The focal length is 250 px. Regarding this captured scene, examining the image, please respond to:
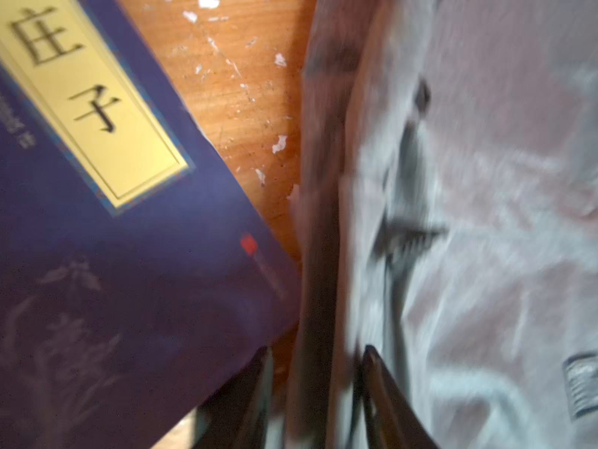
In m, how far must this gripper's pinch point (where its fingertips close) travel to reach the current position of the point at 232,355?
0.038

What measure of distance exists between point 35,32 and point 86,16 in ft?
0.054

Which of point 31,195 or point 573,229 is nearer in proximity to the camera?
point 31,195

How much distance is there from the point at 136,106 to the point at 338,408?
5.11 inches

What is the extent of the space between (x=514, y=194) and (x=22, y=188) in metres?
0.236

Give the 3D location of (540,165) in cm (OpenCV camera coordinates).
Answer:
(16.0, -3.6, 15.6)

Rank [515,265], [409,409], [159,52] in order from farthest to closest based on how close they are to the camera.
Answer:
[515,265]
[159,52]
[409,409]

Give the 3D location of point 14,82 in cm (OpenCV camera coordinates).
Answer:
(-9.5, -4.5, 8.9)

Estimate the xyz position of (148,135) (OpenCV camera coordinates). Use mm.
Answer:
(-59, -33, 102)

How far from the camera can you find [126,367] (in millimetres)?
101

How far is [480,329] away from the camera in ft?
0.447

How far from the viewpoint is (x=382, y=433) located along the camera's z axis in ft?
0.241

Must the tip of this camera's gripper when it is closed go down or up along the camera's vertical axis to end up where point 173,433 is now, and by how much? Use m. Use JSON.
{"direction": "down", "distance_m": 0.038}

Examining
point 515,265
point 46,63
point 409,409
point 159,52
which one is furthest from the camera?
point 515,265

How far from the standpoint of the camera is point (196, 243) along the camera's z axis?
109mm

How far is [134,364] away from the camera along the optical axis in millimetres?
102

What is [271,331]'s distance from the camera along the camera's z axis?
0.118 m

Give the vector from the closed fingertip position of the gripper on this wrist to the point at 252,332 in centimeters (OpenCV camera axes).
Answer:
(-2.6, -0.3, 2.0)

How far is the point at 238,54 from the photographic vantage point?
13.2cm

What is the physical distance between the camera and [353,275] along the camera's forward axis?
0.100 metres

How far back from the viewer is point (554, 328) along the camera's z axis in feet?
0.502

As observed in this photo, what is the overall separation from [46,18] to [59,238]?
0.237 feet

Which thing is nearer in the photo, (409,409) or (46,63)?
(409,409)

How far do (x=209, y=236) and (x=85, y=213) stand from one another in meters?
0.043

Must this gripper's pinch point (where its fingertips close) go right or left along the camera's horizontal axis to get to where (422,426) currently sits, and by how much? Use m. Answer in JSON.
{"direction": "right", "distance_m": 0.025}
